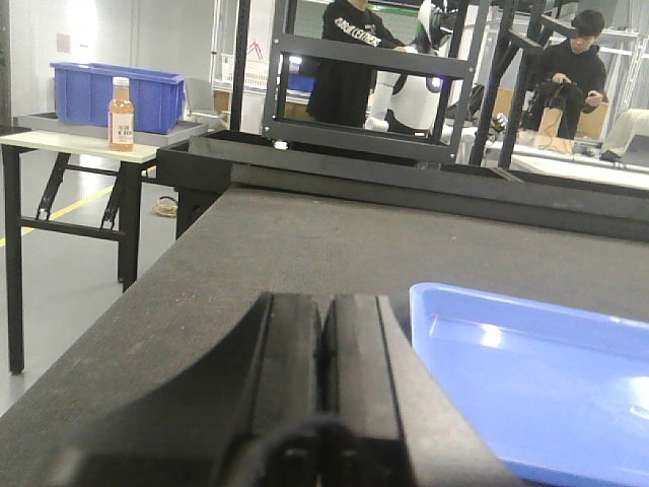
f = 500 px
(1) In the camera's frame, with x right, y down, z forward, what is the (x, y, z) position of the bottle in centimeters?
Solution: (-49.5, -29.4, 129.4)
